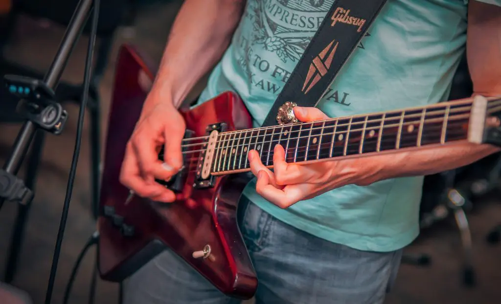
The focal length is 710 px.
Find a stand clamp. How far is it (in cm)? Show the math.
Location: (37, 103)
Edges: (9, 75), (62, 128)
Size in the image = sqrt((62 - 9)^2 + (128 - 75)^2) = 75 px
Physical size: about 11.0 cm
Depth = focal length * physical size / size in the image = 710 * 11.0 / 75 = 104.1 cm
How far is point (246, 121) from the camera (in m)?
1.161
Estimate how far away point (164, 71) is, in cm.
128.8
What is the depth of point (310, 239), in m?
1.116
